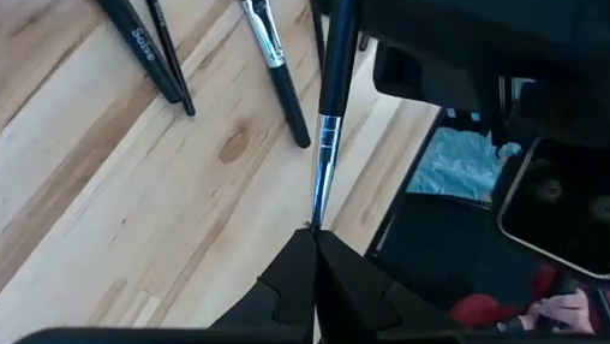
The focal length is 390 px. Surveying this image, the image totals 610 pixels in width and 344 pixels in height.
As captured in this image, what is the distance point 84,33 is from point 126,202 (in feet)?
0.29

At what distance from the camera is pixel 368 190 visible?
42.6cm

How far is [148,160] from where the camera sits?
213 mm

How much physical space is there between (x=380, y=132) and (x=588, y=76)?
1.075 ft

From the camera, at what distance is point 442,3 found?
75 millimetres

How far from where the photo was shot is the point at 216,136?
0.25 meters

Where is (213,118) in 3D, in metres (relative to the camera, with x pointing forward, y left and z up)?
(0.243, 0.058, 0.033)

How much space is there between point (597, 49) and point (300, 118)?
22.9cm

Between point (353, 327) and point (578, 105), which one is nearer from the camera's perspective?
point (353, 327)

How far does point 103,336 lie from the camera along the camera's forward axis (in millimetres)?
33

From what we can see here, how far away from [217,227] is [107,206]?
82 mm

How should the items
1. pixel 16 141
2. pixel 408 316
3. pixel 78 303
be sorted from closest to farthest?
pixel 408 316
pixel 16 141
pixel 78 303

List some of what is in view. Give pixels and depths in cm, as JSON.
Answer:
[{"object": "brush", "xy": [332, 98], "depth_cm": 9.5}]

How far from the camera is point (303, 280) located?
0.242ft

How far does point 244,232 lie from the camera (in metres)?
0.29

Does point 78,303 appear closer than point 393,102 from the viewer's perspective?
Yes

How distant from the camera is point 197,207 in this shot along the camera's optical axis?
24.9 centimetres

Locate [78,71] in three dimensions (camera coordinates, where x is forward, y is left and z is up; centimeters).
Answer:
(17.5, 10.5, 4.7)
